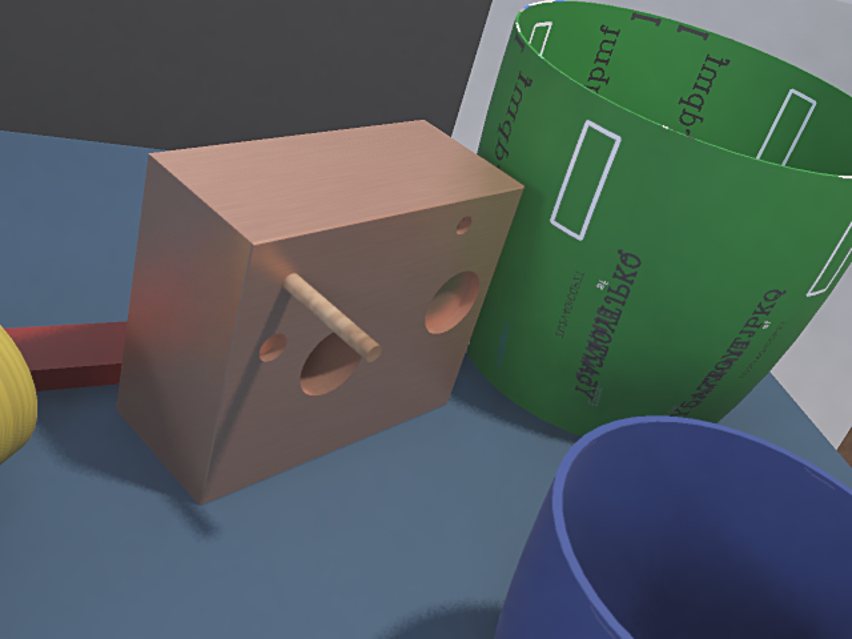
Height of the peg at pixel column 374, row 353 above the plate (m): 0.035 m
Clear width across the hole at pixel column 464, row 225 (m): 0.007 m
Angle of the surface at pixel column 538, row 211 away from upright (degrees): 3°
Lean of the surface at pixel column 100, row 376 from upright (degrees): 0°
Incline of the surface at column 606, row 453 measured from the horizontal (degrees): 90°
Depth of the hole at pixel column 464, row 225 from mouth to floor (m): 0.003 m
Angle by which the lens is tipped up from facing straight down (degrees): 58°
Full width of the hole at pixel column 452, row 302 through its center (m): 0.025 m
